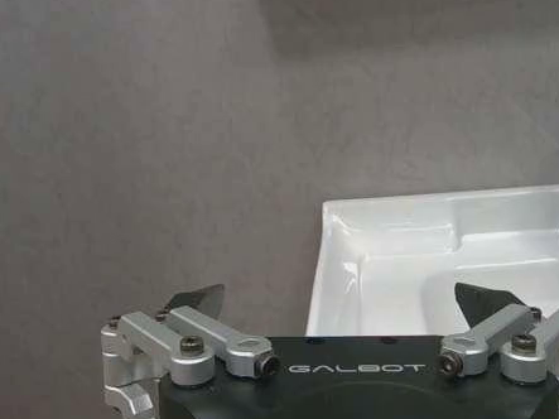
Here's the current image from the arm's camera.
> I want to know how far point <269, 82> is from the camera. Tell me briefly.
Maybe 793 millimetres.
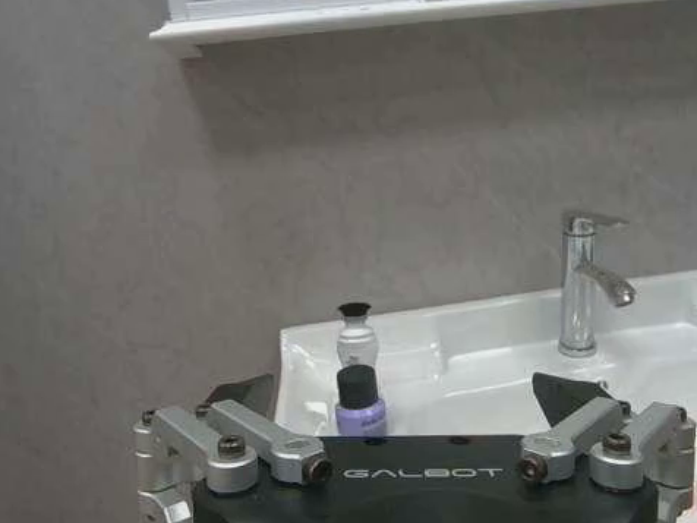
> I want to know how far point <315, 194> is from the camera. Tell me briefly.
Maybe 773 millimetres.
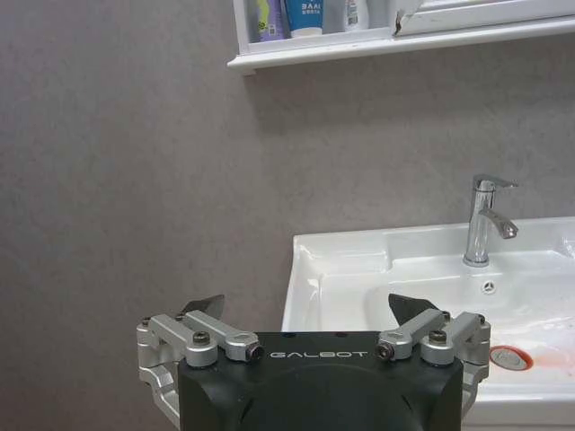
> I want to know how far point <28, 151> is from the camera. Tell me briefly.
Maybe 842 millimetres.
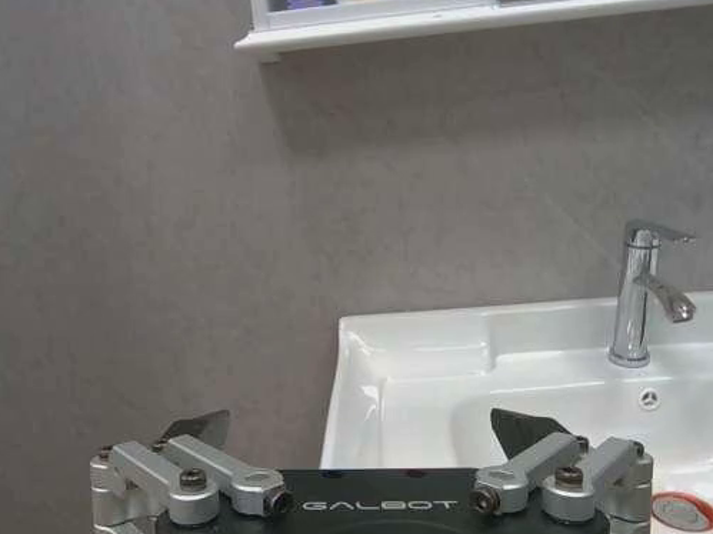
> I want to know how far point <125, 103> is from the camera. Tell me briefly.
Maybe 783 millimetres.
